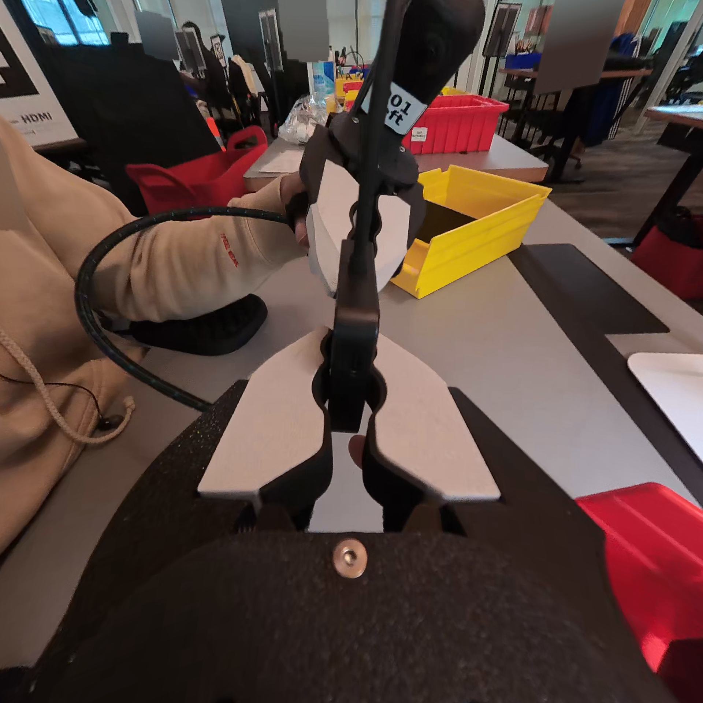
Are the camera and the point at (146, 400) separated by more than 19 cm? yep
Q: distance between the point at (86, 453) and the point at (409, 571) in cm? 37.6 cm
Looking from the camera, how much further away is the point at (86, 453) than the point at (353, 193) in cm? 10.8 cm
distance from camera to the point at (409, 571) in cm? 4.8 cm
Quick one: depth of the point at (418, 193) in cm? 22.1 cm
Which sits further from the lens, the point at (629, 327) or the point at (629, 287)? the point at (629, 287)
